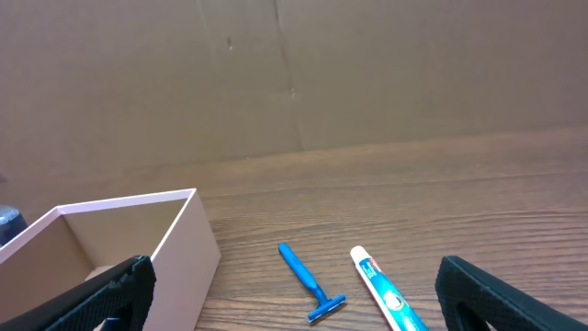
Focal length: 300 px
**Fingertips to the toothpaste at (384,293), what's the distance?
[A] 212 millimetres
[B] 359 millimetres**
A

